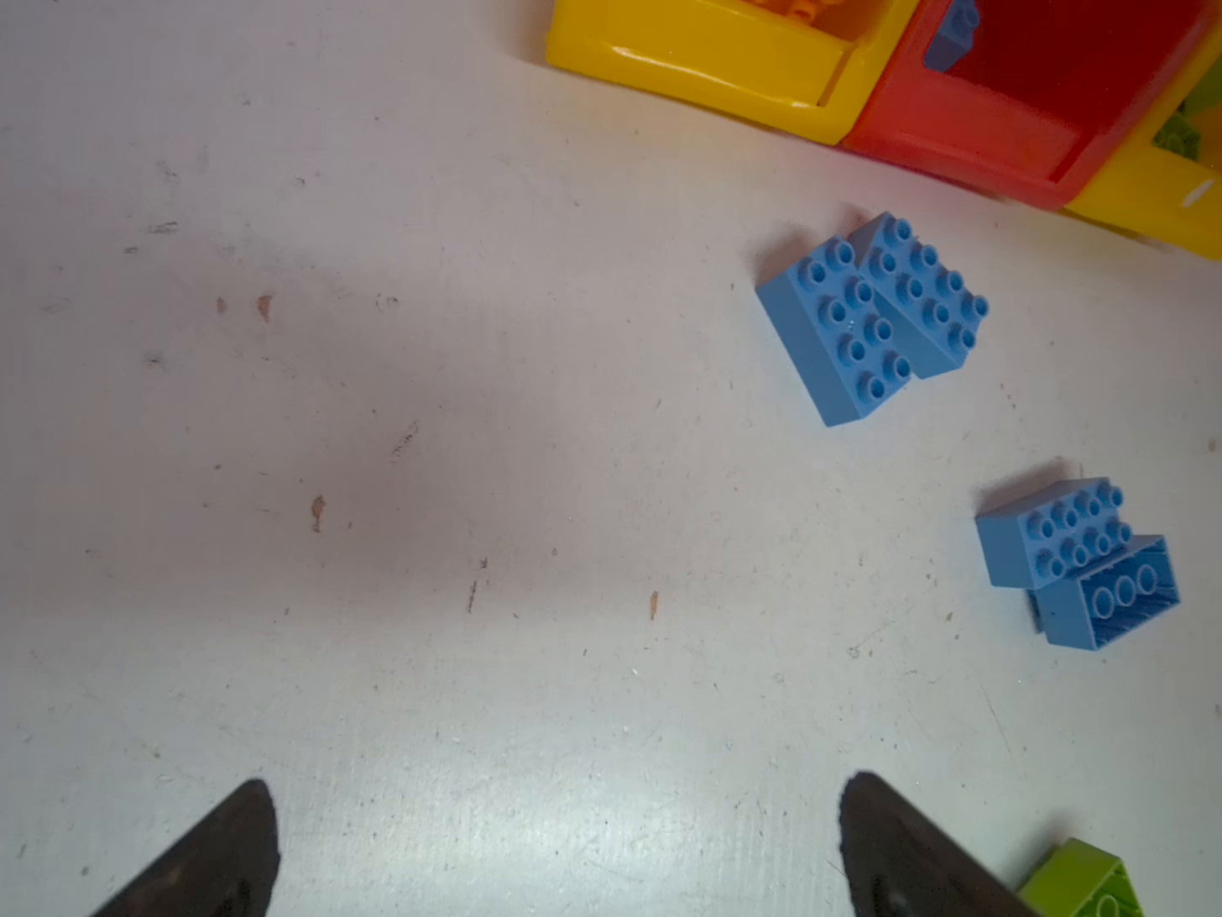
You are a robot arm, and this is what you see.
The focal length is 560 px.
Question: If a scanner read this picture from top to bottom, which of the blue lego seen at (1062, 526) or the blue brick seen at (822, 309) would get scanned first?
Answer: the blue brick

Question: To pan the camera from the blue brick seen at (822, 309) toward the blue lego seen at (1062, 526), which way should it not turn, right or left?
Answer: left

Question: From the camera's angle, does the blue brick seen at (822, 309) head right if it's pushed at the blue lego seen at (1062, 526)?
Answer: yes

